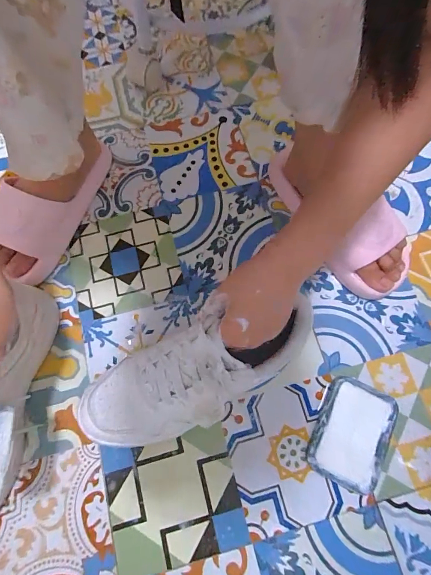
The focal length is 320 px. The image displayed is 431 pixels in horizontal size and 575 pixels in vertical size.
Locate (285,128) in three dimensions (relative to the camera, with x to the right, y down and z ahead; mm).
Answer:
(116, -262, 533)

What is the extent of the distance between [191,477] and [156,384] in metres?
0.131

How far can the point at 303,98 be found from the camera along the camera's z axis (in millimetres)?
315

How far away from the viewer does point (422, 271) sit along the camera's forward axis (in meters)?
0.458

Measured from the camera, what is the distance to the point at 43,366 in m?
0.421

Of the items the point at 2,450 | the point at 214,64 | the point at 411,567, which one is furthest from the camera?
the point at 214,64

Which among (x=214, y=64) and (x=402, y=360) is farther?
(x=214, y=64)

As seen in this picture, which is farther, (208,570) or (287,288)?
(208,570)

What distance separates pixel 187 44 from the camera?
1.938 feet

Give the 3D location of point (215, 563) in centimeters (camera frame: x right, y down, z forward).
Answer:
(0.0, 30.8, 36.1)

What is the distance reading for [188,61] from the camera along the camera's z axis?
0.578m

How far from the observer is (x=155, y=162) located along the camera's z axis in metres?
0.515

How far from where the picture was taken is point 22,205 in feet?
1.432

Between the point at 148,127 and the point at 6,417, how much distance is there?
45.9cm

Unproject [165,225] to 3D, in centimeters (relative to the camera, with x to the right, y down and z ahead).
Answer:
(-7.4, -9.2, 47.9)

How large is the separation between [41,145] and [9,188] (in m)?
0.175

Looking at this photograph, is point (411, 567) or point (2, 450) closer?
point (2, 450)

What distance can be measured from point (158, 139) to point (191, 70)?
0.512 feet

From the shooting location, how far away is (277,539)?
14.40 inches

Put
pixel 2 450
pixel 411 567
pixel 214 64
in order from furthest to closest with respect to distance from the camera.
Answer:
pixel 214 64, pixel 411 567, pixel 2 450

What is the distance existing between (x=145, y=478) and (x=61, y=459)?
10.4 cm

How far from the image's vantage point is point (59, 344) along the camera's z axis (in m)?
0.431

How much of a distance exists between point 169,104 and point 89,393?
46.8cm
